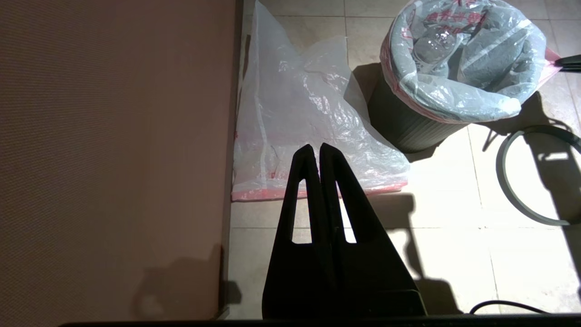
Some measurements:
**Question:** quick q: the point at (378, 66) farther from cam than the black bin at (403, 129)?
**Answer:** Yes

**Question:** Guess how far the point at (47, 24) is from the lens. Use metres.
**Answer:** It's 0.187 m away.

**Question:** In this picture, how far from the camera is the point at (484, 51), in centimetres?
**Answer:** Looks like 55.5 cm.

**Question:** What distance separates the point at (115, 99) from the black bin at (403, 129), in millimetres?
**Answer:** Straight line: 547 mm.

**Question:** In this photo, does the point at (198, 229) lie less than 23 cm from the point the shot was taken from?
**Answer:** No

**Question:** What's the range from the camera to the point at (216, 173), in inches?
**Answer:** Its depth is about 22.9 in.

